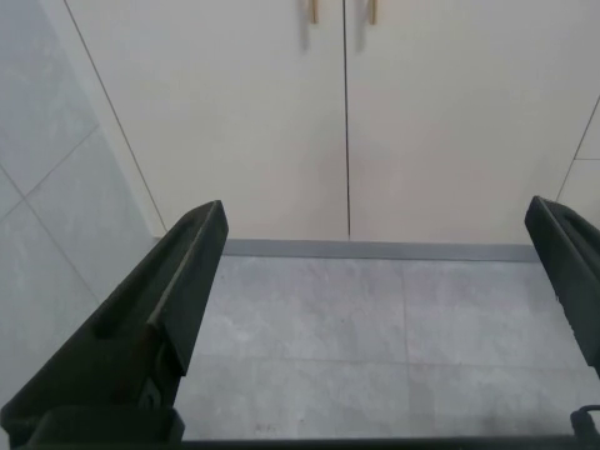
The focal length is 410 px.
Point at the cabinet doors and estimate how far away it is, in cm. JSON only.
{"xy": [451, 113], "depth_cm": 70.8}
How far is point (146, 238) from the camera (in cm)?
90.3
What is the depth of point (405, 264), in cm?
103.2
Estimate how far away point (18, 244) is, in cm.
56.7
